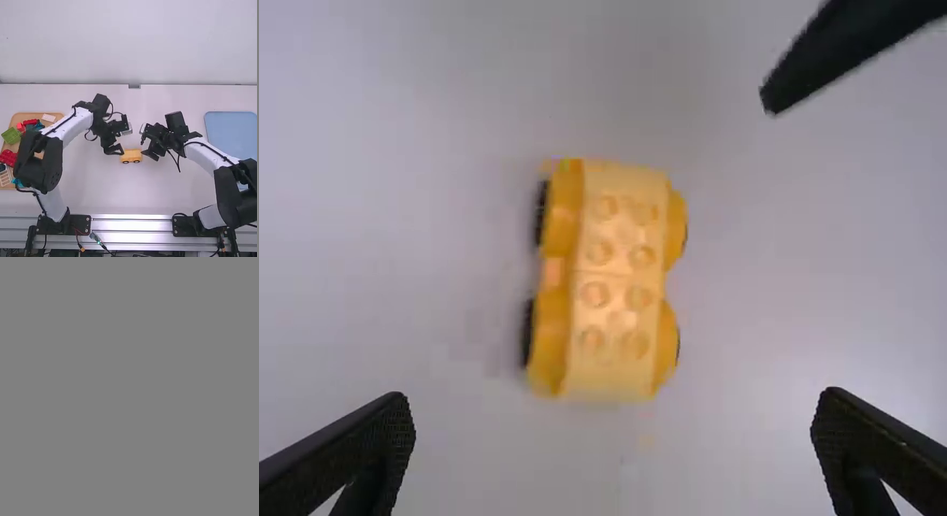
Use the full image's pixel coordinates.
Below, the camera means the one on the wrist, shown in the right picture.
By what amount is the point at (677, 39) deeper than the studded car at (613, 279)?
6.2 centimetres
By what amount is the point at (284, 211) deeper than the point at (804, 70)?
6.4 centimetres
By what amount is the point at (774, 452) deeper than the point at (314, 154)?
4.0 centimetres
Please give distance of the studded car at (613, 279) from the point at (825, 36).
9.1 centimetres
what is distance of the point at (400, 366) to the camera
16.2 centimetres
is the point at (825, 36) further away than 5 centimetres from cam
yes
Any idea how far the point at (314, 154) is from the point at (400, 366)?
8.9 centimetres
